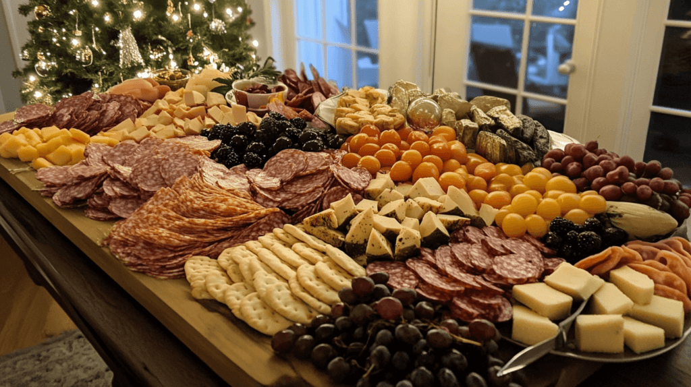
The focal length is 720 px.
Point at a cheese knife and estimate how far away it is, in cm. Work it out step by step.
Position in the image: (542, 346)
Endpoints: (498, 376), (589, 298)
Span in pixels = √((589 - 498)² + (376 - 298)²) = 120 px
Real span ≈ 13.0 cm
Depth = focal length · real span / span in pixels = 720 · 13.0 / 120 = 78.0 cm
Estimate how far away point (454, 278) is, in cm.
89.0
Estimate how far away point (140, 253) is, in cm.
104.2
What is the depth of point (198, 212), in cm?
108.0
